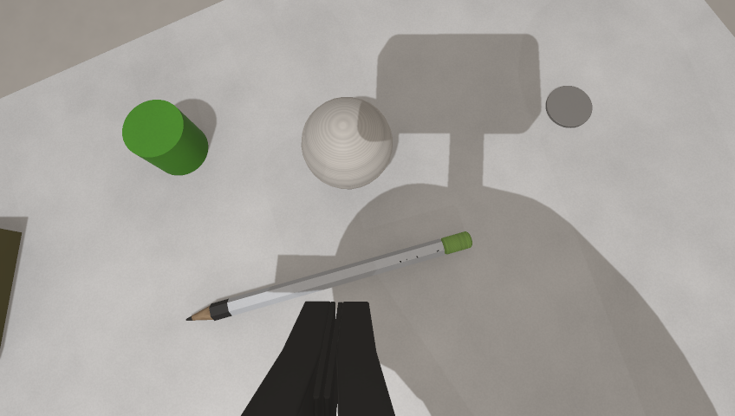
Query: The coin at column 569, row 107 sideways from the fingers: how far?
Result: Seen from the wrist camera, the coin at column 569, row 107 is offset from the fingertips by 10.7 cm right.
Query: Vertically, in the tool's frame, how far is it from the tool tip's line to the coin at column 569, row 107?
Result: The up/down move of the end effector in its own frame that lines it up with the coin at column 569, row 107 is 6.3 cm up.
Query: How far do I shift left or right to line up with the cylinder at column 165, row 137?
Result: I need to move sideways to line up with the cylinder at column 165, row 137, and the move is 7.8 cm left.
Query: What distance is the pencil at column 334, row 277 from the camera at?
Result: From the viewpoint of this photo, the pencil at column 334, row 277 is 17.8 cm away.
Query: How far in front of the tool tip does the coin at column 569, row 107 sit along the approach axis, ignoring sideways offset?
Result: Moving straight along its axis, the tool tip reaches the level of the coin at column 569, row 107 after 9.2 cm.
